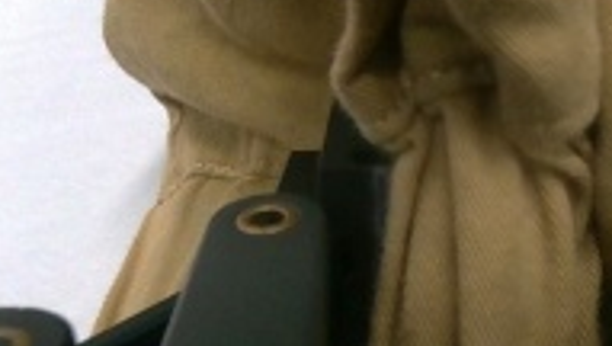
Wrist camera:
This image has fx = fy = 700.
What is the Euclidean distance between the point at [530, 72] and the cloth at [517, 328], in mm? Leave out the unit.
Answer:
25
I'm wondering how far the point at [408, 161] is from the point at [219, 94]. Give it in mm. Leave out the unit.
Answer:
43
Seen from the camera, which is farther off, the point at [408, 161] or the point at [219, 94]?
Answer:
point at [219, 94]
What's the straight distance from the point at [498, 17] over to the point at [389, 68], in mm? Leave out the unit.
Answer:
16
